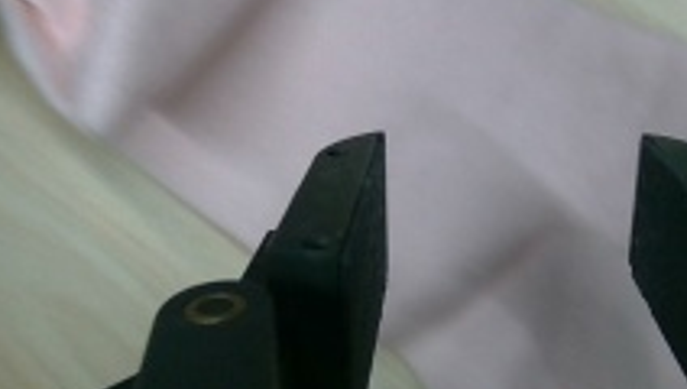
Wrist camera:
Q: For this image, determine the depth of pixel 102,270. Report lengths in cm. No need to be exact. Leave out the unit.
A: 16
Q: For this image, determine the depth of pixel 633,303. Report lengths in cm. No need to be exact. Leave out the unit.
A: 14
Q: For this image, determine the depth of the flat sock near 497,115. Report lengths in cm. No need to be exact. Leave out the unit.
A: 14
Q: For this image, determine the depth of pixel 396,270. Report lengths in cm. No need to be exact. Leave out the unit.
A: 15
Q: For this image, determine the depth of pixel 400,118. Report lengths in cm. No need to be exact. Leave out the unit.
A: 15
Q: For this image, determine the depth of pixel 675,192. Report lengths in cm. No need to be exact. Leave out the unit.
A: 8
